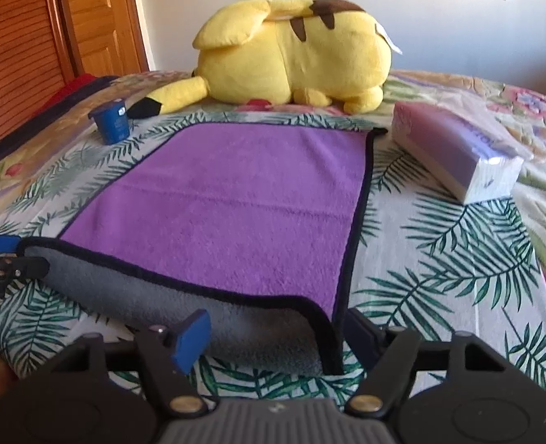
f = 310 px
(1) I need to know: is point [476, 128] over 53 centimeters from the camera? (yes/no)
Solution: No.
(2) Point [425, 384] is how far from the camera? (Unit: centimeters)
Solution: Approximately 12.8 centimeters.
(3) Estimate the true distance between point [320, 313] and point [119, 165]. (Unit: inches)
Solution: Approximately 13.9 inches.
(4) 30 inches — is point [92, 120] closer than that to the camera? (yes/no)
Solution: Yes.
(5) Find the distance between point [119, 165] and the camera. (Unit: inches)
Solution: Approximately 15.0 inches.
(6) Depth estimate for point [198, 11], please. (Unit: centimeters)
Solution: Approximately 135.7 centimeters.
